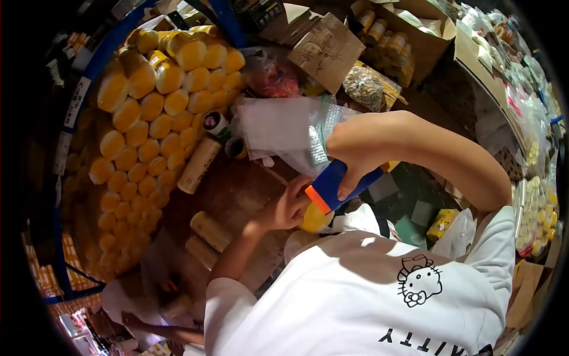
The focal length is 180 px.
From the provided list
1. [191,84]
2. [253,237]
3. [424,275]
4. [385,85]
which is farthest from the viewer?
[385,85]

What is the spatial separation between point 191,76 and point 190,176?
1.272 ft

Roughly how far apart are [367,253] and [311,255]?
108 millimetres

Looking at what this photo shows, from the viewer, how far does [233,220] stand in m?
0.678

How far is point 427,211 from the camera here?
1216mm

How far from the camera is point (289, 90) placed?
61.7cm

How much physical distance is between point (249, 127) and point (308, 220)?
38.1cm

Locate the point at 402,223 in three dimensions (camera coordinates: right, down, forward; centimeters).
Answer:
(85.8, 34.4, 121.7)

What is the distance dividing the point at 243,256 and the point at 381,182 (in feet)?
3.924

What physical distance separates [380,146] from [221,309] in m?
0.347

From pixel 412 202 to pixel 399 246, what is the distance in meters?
1.261

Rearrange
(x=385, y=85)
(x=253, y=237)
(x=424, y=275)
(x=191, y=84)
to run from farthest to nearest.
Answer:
(x=385, y=85)
(x=191, y=84)
(x=253, y=237)
(x=424, y=275)

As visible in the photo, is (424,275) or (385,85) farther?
(385,85)

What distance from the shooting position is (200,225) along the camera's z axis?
61.0cm

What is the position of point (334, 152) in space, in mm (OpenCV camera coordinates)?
(46, -32, 203)

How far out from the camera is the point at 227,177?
685 mm

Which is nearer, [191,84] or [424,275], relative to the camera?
[424,275]

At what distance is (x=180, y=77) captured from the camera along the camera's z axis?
0.385 metres

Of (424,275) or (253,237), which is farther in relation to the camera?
(253,237)

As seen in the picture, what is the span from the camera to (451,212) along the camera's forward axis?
3.216 feet

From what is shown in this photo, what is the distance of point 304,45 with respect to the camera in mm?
526

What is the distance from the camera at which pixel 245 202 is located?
67.6 cm

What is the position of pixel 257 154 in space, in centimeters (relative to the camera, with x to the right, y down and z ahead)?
(-12.1, -8.3, 59.8)
